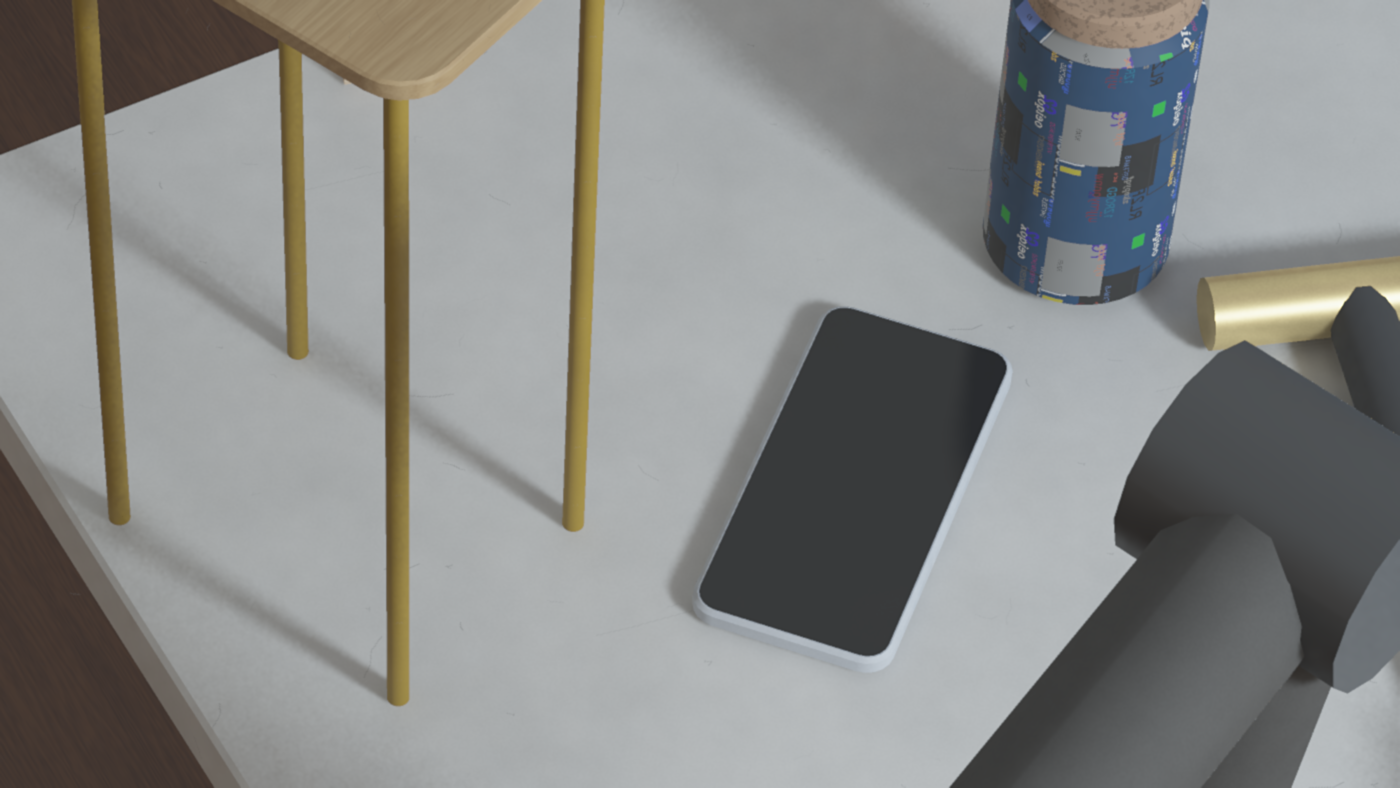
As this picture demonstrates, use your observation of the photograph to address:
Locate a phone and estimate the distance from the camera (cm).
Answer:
[853,489], 185.6 cm

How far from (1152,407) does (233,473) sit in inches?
12.85

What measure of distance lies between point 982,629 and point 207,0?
1404 millimetres

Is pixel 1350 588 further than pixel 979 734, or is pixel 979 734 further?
pixel 979 734

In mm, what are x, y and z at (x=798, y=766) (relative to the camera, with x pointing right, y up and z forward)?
(33, -125, 1790)

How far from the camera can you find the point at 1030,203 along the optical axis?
1.89 metres

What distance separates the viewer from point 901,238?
1.94 metres

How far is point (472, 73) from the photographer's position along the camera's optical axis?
198.7 centimetres

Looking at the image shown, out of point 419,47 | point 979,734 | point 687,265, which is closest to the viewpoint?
point 419,47

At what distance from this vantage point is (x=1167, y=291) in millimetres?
1932

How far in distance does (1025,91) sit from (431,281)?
9.04 inches

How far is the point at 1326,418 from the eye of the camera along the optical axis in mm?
1401

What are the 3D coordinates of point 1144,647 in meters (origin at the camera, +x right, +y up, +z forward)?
(0.115, -0.065, 1.376)

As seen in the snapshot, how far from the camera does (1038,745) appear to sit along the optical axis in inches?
53.71

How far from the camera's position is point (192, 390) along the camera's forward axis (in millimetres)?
1883

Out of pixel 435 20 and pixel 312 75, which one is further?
pixel 312 75

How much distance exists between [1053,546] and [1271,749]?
41.8 centimetres

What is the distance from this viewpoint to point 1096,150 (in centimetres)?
185.5
